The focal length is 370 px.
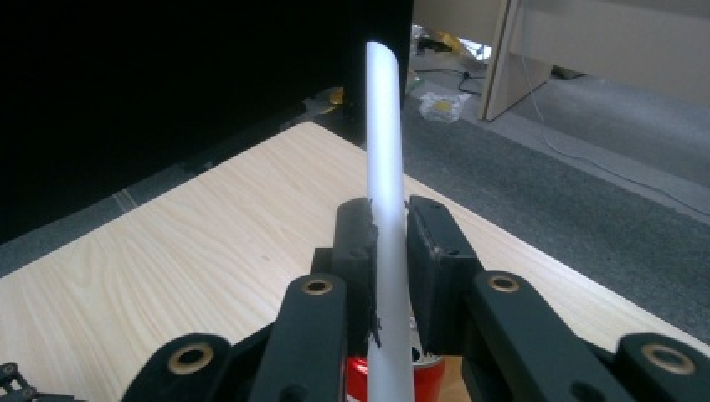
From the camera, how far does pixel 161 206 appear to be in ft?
1.499

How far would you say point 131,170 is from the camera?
89.5cm

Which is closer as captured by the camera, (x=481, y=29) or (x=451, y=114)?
(x=481, y=29)

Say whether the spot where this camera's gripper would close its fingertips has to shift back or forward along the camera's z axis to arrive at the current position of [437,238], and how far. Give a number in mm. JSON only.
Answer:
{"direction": "back", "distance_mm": 33}

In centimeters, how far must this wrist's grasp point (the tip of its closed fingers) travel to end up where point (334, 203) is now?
33.3

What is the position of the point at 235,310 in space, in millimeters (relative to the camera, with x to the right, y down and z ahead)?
(-113, 105, 346)

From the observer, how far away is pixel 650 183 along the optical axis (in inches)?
53.26

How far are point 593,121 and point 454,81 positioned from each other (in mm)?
698

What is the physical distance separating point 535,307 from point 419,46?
8.165 ft

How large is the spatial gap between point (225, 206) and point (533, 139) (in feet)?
4.908

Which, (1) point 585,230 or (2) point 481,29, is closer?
(1) point 585,230

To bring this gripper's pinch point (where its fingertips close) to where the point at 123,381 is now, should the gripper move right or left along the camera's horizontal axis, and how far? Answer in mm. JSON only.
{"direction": "left", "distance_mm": 205}

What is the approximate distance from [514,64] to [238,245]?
158.8 centimetres

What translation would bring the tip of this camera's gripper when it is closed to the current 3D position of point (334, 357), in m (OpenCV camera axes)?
(-0.012, 0.016, -0.060)

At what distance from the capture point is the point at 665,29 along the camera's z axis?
3.567 feet

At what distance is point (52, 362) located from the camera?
322 millimetres

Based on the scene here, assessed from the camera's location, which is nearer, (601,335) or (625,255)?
(601,335)

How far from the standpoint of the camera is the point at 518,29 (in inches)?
55.29

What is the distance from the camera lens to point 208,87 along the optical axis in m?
0.930

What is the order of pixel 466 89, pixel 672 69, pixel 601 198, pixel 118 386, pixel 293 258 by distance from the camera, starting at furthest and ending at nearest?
1. pixel 466 89
2. pixel 601 198
3. pixel 672 69
4. pixel 293 258
5. pixel 118 386

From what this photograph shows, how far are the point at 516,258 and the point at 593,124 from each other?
1.610 meters

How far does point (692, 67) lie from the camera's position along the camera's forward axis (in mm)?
1091

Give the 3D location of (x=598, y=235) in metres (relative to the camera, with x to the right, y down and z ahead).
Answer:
(0.812, 0.115, 1.203)

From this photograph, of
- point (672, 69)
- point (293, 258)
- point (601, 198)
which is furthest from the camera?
point (601, 198)

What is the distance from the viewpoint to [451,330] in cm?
7.8

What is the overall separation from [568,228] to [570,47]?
65.4cm

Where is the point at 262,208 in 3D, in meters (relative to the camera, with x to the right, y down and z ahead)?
(-0.112, 0.009, 0.444)
